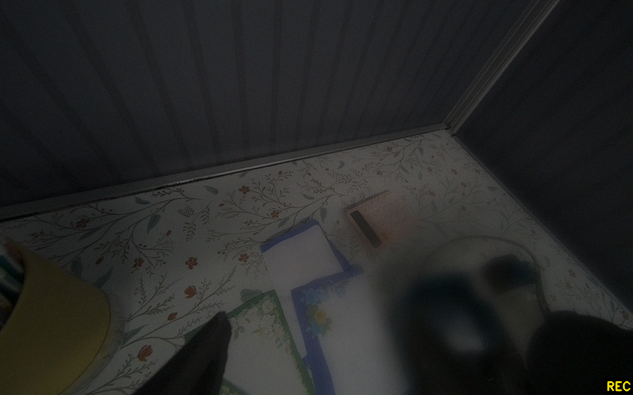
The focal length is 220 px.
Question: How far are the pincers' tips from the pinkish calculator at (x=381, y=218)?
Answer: Approximately 35.1 centimeters

